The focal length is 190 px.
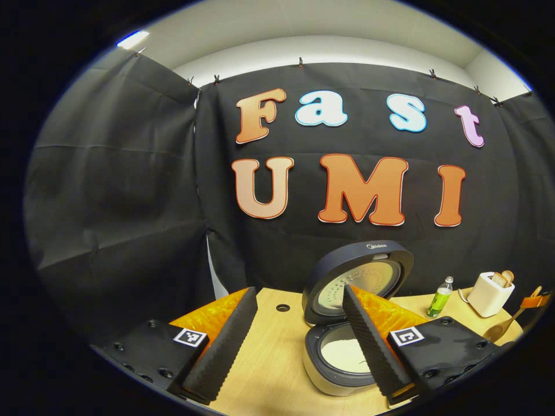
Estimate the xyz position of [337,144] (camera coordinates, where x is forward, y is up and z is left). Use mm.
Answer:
(727, 317, -253)

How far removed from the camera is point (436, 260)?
599 mm

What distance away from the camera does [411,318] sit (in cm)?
6.8

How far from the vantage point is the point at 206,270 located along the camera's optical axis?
3.332 feet

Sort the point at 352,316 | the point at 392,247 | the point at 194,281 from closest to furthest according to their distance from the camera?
the point at 352,316 < the point at 392,247 < the point at 194,281

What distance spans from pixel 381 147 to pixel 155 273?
117.3cm

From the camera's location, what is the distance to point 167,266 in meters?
0.73

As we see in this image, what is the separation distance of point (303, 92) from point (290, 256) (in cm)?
95.0

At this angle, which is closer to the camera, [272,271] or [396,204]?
[396,204]

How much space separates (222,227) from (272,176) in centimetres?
46.0

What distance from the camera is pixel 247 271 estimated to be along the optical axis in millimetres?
1093

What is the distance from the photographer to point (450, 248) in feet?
1.86

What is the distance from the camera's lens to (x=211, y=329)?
79 millimetres

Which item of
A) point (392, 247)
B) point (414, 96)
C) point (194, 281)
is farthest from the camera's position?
point (194, 281)

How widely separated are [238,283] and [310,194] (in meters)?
0.80

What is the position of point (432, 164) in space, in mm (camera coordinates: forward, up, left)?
(579, 222, -667)

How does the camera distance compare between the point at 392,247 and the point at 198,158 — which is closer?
the point at 392,247

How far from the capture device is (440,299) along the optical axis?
1.251 feet

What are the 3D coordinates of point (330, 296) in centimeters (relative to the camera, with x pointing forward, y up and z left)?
(32.6, -20.6, -10.4)

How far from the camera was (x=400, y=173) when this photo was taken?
2.085 ft

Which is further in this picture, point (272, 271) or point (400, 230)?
point (272, 271)

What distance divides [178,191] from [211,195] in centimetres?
19.8

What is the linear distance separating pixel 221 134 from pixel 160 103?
442 millimetres
